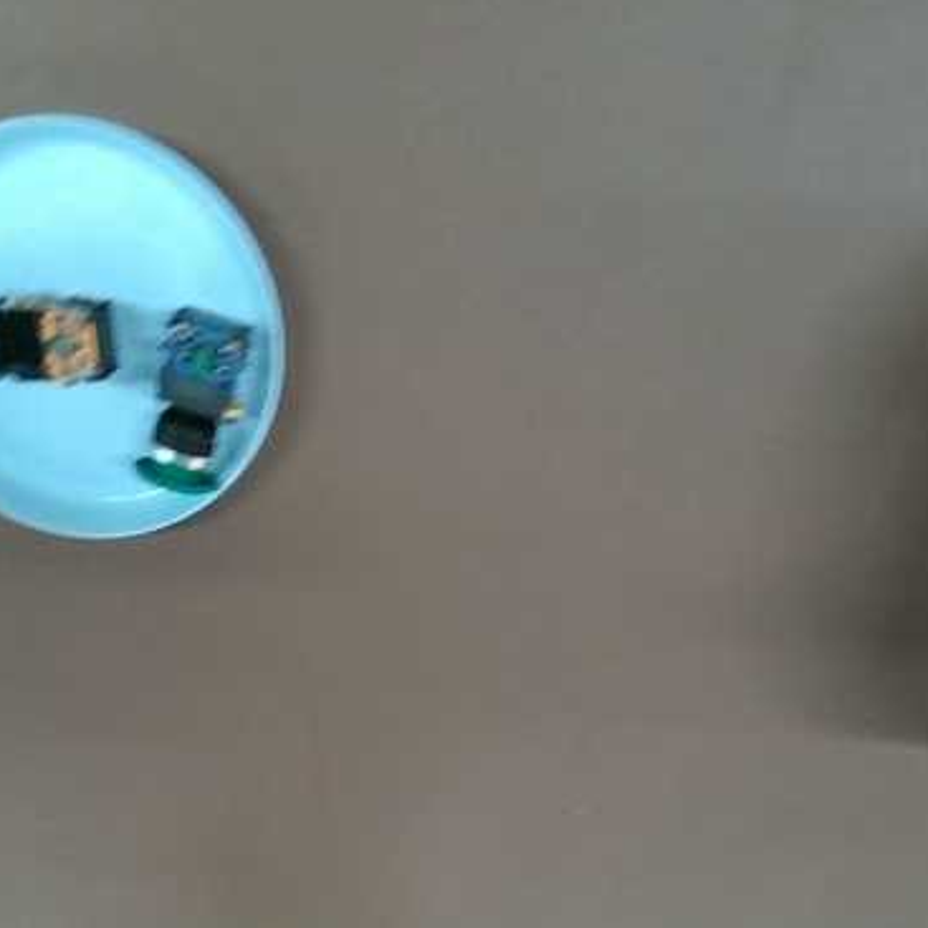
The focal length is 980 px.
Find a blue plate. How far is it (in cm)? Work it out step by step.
Location: (61, 206)
Edges: (78, 117), (78, 534)
Size in the image = 534 - 117 = 417 px
Actual size ≈ 18.4 cm
Depth = focal length * actual size / size in the image = 980 * 18.4 / 417 = 43.2 cm
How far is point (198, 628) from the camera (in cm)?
51.3
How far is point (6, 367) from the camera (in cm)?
43.1
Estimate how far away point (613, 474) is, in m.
0.462
